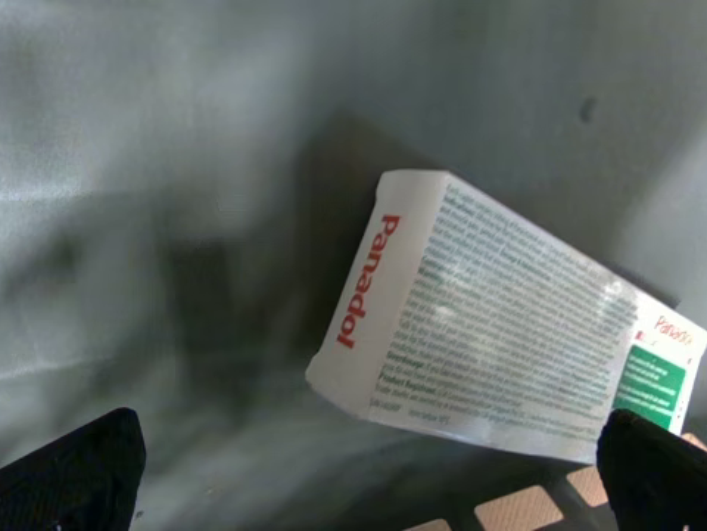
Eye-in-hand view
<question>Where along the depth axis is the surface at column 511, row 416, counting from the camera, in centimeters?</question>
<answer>Approx. 12 centimeters</answer>
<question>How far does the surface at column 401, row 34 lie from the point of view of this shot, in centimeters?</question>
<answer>Approx. 10 centimeters</answer>
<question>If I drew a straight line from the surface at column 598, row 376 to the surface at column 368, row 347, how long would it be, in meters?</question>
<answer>Approx. 0.07 meters</answer>
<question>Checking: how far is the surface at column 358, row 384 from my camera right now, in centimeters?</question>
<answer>Approx. 10 centimeters</answer>
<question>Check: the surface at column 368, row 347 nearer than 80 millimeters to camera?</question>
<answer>No</answer>
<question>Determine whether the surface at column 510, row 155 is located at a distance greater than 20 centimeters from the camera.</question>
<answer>No</answer>
